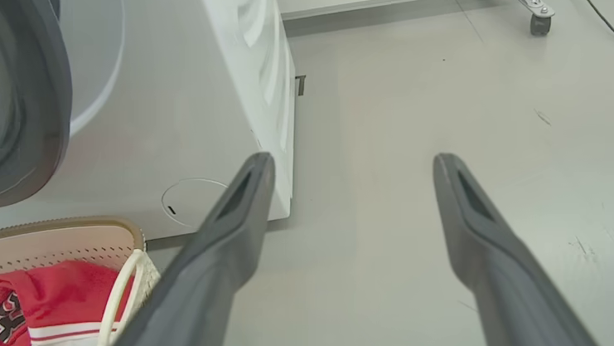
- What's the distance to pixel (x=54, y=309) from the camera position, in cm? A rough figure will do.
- 48 cm.
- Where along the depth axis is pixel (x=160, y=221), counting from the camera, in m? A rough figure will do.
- 0.62 m.
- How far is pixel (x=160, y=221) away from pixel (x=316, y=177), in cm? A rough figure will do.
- 27 cm.
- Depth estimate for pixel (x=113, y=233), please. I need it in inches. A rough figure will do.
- 21 in.
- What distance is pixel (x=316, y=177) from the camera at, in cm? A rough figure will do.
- 73 cm.
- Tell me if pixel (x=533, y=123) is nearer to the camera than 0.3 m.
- No.
